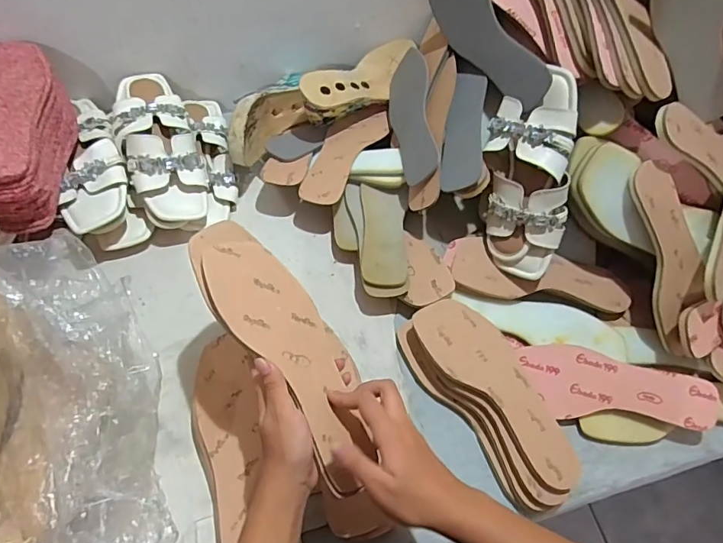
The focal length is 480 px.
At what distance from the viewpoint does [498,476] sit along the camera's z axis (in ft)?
1.730

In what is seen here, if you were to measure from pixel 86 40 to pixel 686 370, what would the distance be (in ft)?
2.991

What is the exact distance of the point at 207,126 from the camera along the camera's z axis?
2.369ft

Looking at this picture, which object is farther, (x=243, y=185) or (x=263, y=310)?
(x=243, y=185)

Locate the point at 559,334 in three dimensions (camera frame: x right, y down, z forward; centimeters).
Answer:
(24.9, 8.0, 60.3)

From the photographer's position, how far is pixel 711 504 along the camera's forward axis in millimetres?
1275

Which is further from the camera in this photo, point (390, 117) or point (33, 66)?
point (390, 117)

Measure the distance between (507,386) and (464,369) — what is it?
0.050 m

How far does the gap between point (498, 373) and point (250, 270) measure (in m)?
0.296

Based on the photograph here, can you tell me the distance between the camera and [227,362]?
54.3 centimetres

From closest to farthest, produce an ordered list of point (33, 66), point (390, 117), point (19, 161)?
point (19, 161) < point (33, 66) < point (390, 117)

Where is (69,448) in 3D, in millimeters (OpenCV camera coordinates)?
(-240, 146, 396)

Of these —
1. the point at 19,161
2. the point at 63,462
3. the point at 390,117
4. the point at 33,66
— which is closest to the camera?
the point at 63,462

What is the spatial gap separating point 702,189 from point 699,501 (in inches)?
42.42

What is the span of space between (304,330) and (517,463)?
272mm

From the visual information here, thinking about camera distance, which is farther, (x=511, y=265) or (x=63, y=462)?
(x=511, y=265)

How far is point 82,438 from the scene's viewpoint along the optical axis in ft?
1.320

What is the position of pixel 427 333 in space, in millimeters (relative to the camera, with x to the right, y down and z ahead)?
(78, 72, 561)

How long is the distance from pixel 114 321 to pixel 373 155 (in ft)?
1.295

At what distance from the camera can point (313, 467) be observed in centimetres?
39.2

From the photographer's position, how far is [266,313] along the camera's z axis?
434mm

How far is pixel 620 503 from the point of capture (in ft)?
4.222

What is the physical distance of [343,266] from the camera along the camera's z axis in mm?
651
